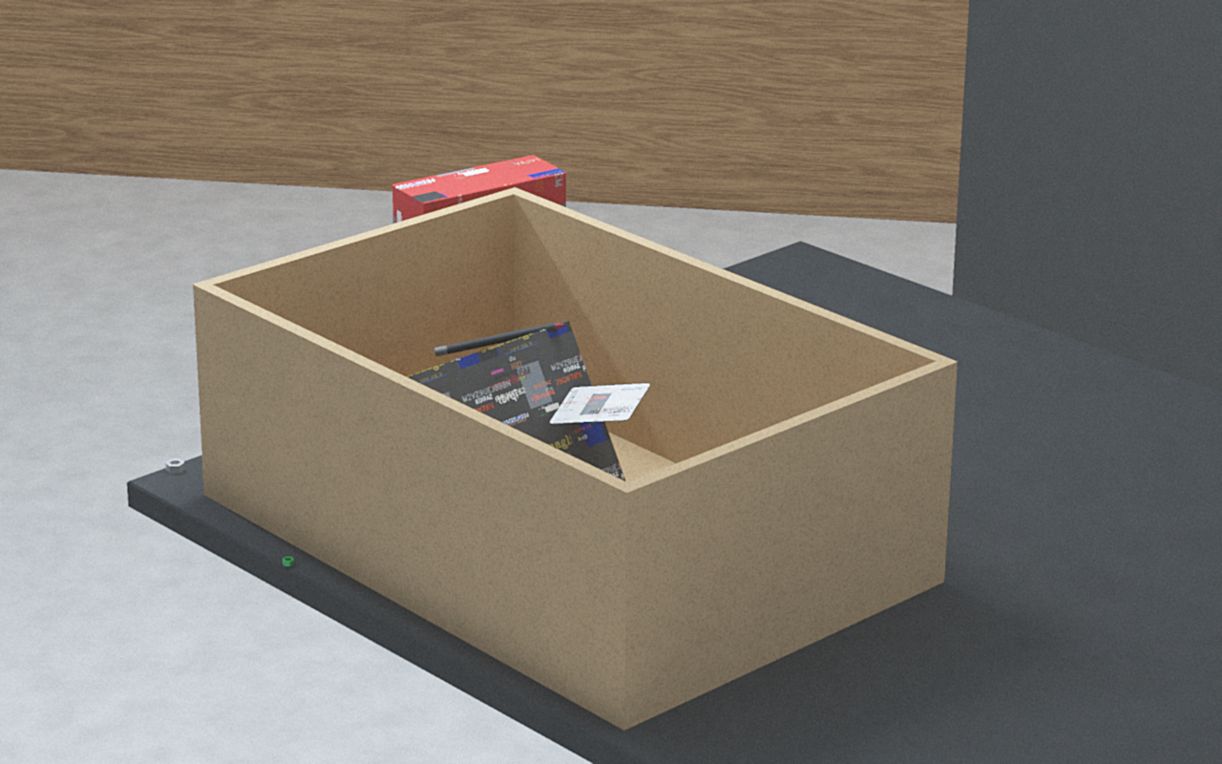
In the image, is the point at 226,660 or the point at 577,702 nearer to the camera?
the point at 577,702

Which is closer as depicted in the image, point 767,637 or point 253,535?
point 767,637

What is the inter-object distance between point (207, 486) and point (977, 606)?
0.75 m

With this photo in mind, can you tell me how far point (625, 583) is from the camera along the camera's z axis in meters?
2.41

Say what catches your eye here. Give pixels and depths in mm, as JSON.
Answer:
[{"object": "pen", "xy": [495, 339], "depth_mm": 2801}]

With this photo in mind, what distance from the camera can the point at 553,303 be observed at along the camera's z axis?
3012mm

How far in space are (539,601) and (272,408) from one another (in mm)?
378

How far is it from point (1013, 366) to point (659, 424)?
45.3cm

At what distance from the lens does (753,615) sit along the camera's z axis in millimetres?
2537

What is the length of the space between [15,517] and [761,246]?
1.71 metres

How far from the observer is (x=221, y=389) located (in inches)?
109.97

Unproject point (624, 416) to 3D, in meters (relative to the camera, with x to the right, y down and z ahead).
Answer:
(0.013, 0.032, 2.725)

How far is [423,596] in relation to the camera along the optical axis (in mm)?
2634

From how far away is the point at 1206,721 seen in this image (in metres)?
2.49

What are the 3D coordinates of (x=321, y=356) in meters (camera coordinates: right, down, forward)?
(-0.260, -0.023, 2.652)

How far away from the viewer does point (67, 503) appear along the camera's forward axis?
15.298 feet

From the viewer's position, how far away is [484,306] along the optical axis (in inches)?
119.38
